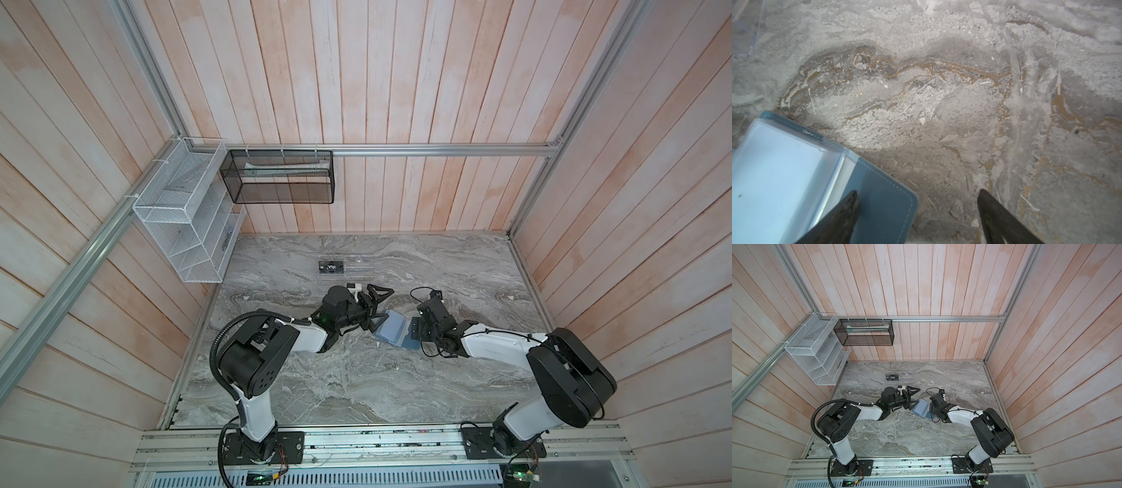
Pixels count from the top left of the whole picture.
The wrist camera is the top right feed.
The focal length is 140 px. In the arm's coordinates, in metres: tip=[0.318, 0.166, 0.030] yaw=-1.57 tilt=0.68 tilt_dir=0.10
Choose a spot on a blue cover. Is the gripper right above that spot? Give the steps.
Blue cover: at (884, 200)
Going straight down, the gripper lands at: (918, 189)
Error right in the image ≈ -0.022 m
Error up in the image ≈ -0.002 m
Image right, in the arm's axes = (cos(yaw), sin(yaw)) = (cos(-1.57), sin(-1.57)) = (0.001, -1.000)
Image up, in the arm's axes = (-sin(yaw), cos(yaw)) = (1.000, 0.001)
Move = error right * image right + error up * image up = -0.022 * (0.001, -1.000) + (-0.002) * (1.000, 0.001) = (-0.002, 0.022) m
Target = tip + move = (0.318, 0.166) + (-0.002, 0.022) = (0.316, 0.188) m
Length of the move = sqrt((-0.002)^2 + 0.022^2) = 0.022 m
Lined up (within 0.02 m)? 0.022 >= 0.02, so no
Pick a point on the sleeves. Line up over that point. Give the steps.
Sleeves: at (774, 169)
Going straight down, the gripper lands at: (918, 189)
Error right in the image ≈ -0.118 m
Error up in the image ≈ 0.016 m
Image right, in the arm's axes = (cos(yaw), sin(yaw)) = (cos(-1.57), sin(-1.57)) = (0.001, -1.000)
Image up, in the arm's axes = (-sin(yaw), cos(yaw)) = (1.000, 0.001)
Move = error right * image right + error up * image up = -0.118 * (0.001, -1.000) + 0.016 * (1.000, 0.001) = (0.016, 0.118) m
Target = tip + move = (0.318, 0.166) + (0.016, 0.118) = (0.334, 0.284) m
Length of the move = sqrt(0.016^2 + 0.118^2) = 0.119 m
Already lined up (within 0.02 m)? 0.119 >= 0.02, so no
